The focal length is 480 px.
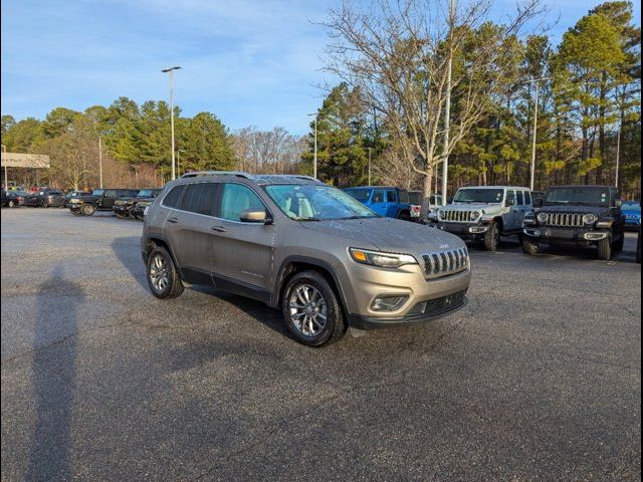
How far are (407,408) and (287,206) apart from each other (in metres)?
2.68

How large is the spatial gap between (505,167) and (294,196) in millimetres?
41413

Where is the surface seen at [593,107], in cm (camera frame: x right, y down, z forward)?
(1876, -919, 3312)

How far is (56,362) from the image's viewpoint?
4.22 m

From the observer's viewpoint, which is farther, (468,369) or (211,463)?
(468,369)

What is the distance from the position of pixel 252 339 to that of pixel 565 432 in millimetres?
3004

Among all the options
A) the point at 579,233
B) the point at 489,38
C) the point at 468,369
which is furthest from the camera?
the point at 489,38

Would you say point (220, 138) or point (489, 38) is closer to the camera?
point (489, 38)

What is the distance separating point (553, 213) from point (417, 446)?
9558 millimetres

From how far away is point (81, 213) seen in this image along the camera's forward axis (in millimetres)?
29719

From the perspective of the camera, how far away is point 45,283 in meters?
7.60

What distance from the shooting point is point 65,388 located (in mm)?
3703

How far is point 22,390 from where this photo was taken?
1948mm

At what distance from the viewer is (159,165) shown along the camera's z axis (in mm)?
70188

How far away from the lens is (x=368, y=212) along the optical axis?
19.6 ft

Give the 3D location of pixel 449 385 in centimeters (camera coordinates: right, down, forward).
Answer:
(104, 117, 390)

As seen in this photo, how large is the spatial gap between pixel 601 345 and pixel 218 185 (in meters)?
4.68

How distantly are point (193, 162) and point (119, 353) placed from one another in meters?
66.6

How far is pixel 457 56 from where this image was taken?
1716 cm

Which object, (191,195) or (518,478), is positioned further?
(191,195)

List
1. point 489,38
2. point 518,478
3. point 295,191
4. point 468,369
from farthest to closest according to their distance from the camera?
point 489,38 → point 295,191 → point 468,369 → point 518,478

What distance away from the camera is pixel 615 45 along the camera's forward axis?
89.9 feet

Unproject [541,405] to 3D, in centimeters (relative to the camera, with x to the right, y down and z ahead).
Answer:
(162, 121, 354)
